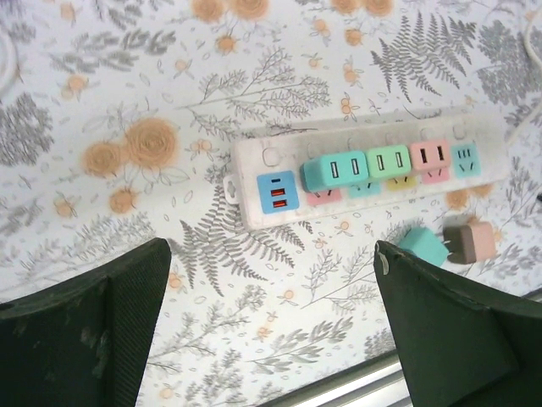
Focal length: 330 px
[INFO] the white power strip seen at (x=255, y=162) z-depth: 0.29 meters
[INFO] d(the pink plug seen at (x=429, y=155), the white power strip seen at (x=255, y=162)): 0.15 meters
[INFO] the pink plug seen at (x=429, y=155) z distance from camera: 0.28 meters
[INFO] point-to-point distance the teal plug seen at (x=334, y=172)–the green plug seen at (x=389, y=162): 0.05 meters
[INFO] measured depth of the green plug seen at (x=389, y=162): 0.27 meters
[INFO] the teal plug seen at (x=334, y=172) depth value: 0.25 meters
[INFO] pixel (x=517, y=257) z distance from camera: 0.40 meters
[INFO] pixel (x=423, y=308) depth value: 0.10 meters
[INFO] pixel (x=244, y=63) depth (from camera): 0.32 meters
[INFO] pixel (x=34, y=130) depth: 0.27 meters
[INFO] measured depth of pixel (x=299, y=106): 0.33 meters
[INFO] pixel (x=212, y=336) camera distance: 0.30 meters
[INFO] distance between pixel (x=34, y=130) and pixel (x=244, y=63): 0.19 meters
